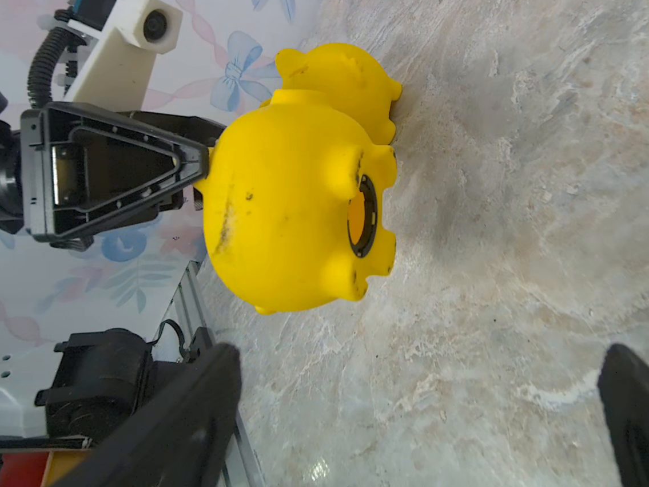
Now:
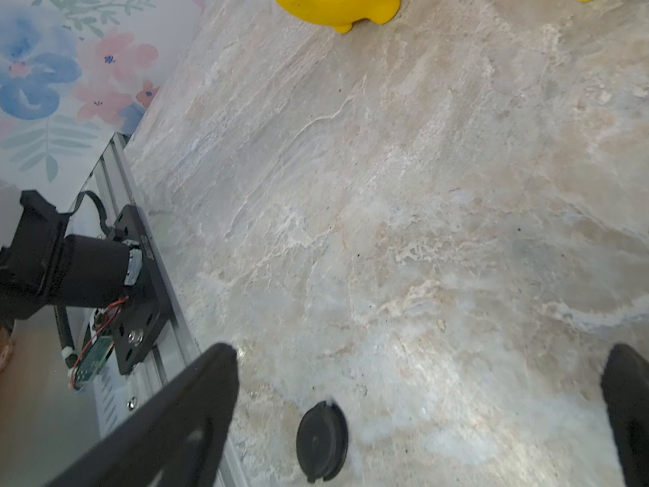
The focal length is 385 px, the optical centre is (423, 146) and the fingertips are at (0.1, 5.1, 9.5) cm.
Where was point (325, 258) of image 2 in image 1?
[351, 362]
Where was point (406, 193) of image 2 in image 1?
[409, 295]
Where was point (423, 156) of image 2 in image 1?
[420, 260]
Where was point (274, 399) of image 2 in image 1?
out of view
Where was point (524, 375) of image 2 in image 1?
[508, 457]
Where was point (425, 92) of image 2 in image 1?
[418, 204]
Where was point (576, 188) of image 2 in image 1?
[533, 278]
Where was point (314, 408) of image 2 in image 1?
out of view
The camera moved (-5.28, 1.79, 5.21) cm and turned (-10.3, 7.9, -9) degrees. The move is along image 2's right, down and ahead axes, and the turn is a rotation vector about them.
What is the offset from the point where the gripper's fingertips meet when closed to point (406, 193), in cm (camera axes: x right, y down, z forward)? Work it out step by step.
Same point in image 1: (409, 295)
Lens distortion: small
With the camera's turn undone = (409, 295) rotated by (10.3, -7.9, 9) degrees = (340, 214)
Disparity in x = 340 - 406 = -66 px
Pixels from centre = 340 - 423 = -83 px
Depth = (focal length * move right - pixels from centre * move ahead) / disparity = (385 * (-5.28) - (-83) * 5.21) / (-66) = (-2032.8 - (-432.43)) / (-66) = -1600.37 / (-66) = 24.2 cm
Right of the camera: about -1.1 cm
Down from the camera: about 2.7 cm
From the fingertips = (right, down, depth) - fingertips = (-1.1, 2.7, 24.2) - (0.1, 5.1, 9.5) = (-1.2, -2.4, 14.7) cm
Would closing now pinch that exact spot? no
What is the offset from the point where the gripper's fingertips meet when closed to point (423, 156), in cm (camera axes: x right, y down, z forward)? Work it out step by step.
Same point in image 1: (420, 260)
Lens distortion: small
With the camera's turn undone = (420, 260) rotated by (10.3, -7.9, 9) degrees = (355, 183)
Disparity in x = 355 - 423 = -68 px
Pixels from centre = 355 - 423 = -68 px
Depth = (focal length * move right - pixels from centre * move ahead) / disparity = (385 * (-5.28) - (-68) * 5.21) / (-68) = (-2032.8 - (-354.28)) / (-68) = -1678.52 / (-68) = 24.7 cm
Right of the camera = (x - centre x) * depth / focal length = (423 - 423) * 24.7 / 385 = 0.0 cm
Down from the camera = (y - centre y) * depth / focal length = (156 - 146) * 24.7 / 385 = 0.6 cm
From the fingertips = (right, down, depth) - fingertips = (0.0, 0.6, 24.7) - (0.1, 5.1, 9.5) = (-0.1, -4.5, 15.2) cm
Would closing now pinch that exact spot? no
